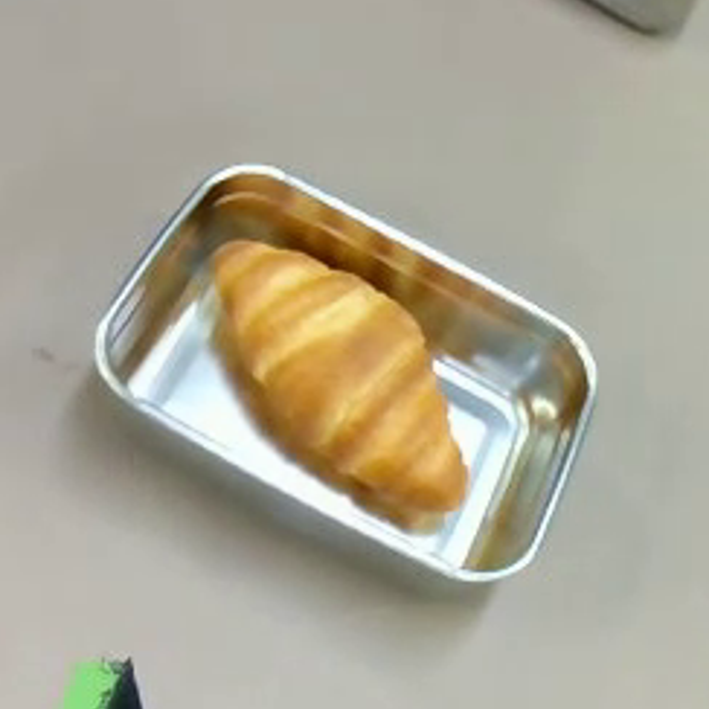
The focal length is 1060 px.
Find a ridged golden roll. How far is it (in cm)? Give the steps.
Position in the image: (338, 373)
Endpoints: (212, 293), (463, 460)
Apparent size = √((463 − 212)² + (460 − 293)²) = 301 px
Real size ≈ 12.7 cm
Distance from the camera = focal length × real size / apparent size = 1060 × 12.7 / 301 = 44.7 cm
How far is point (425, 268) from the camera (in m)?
0.440
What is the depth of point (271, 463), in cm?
42.8
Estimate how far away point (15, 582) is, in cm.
37.7
